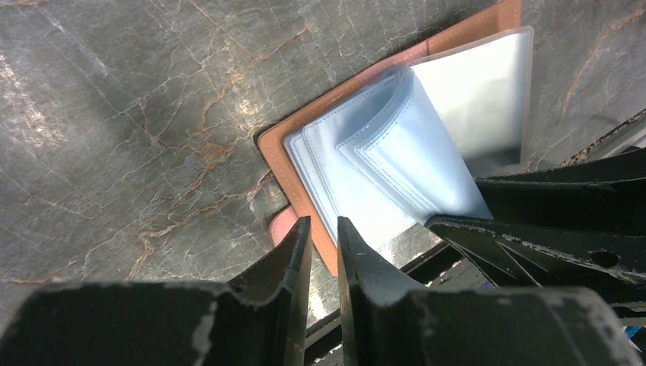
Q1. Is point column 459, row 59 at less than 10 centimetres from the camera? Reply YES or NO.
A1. NO

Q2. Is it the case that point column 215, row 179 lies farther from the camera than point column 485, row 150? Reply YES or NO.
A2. NO

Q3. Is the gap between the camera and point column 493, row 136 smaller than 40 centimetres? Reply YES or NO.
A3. YES

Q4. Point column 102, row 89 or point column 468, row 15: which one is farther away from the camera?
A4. point column 468, row 15

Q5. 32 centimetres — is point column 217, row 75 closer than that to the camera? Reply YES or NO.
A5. YES

